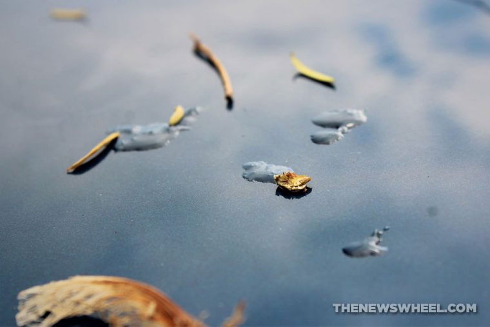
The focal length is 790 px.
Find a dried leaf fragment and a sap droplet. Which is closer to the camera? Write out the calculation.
Dried leaf fragment: at (215, 64), depth: about 13.6 cm
Sap droplet: at (262, 171), depth: about 11.4 cm
Comparison: 11.4 < 13.6
Closer to the camera: sap droplet
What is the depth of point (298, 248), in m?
0.10
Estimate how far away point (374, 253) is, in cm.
10.2
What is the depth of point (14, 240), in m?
0.11
